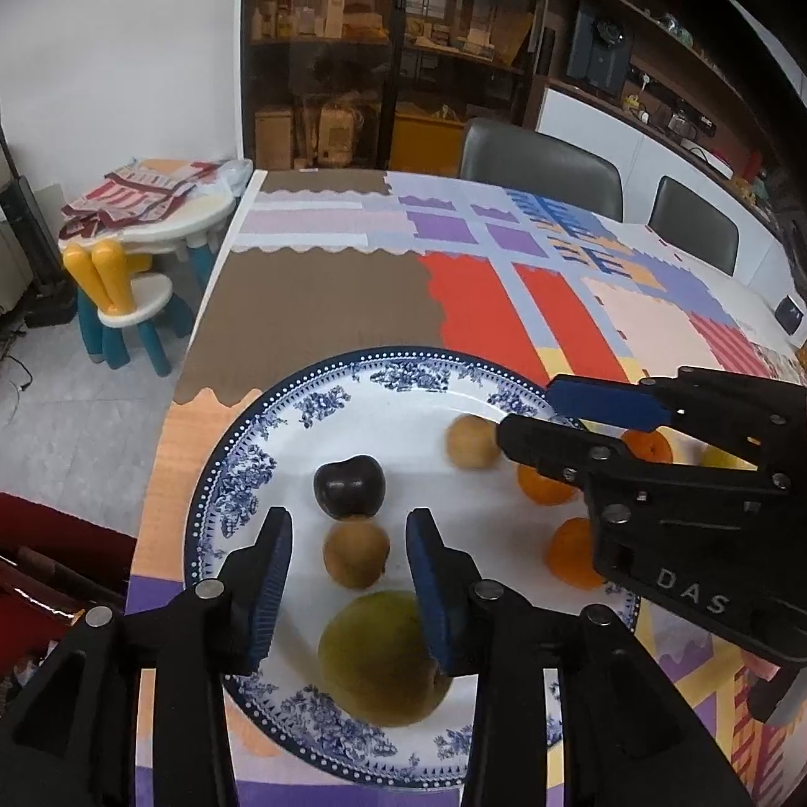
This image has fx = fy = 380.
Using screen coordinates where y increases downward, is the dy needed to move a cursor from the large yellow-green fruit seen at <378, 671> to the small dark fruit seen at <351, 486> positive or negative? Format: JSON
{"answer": "negative"}
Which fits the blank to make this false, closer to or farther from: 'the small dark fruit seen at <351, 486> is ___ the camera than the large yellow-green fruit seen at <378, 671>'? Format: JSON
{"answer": "closer to"}
